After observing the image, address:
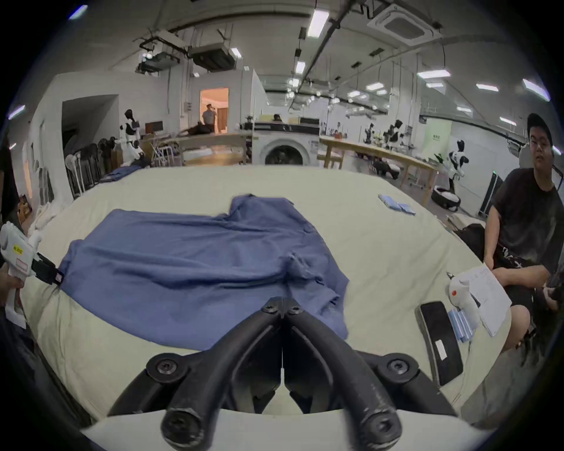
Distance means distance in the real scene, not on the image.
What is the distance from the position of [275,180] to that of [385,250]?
0.442 m

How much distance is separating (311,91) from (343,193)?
811.7 cm

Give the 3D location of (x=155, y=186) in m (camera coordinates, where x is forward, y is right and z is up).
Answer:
(0.503, -0.476, 0.147)

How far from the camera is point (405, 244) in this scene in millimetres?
314

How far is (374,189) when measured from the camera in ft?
2.099

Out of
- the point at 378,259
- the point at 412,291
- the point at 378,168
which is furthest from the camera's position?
the point at 378,168

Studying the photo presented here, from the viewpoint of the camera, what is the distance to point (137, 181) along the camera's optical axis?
1.856 ft

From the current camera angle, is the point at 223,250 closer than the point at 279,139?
Yes

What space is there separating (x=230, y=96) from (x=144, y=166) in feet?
13.281

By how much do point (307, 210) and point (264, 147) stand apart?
1145mm

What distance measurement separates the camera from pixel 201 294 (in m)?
0.185

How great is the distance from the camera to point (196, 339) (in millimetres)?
138

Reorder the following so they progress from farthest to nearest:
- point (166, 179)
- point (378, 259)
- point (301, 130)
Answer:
point (301, 130)
point (166, 179)
point (378, 259)

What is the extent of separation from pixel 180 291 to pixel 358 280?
25.3 centimetres

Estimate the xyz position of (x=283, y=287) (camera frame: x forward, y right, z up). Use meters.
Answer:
(0.211, 0.001, -0.081)

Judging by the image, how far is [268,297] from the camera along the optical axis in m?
0.195

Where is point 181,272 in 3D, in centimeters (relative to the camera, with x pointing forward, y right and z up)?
(20.7, -14.5, -6.8)

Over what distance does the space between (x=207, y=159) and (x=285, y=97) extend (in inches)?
269.03

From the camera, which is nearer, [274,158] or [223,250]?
[223,250]

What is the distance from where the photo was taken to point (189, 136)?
128.9 centimetres

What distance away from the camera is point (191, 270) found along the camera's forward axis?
215mm

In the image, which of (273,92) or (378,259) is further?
(273,92)

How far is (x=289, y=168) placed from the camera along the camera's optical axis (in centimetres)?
78.9
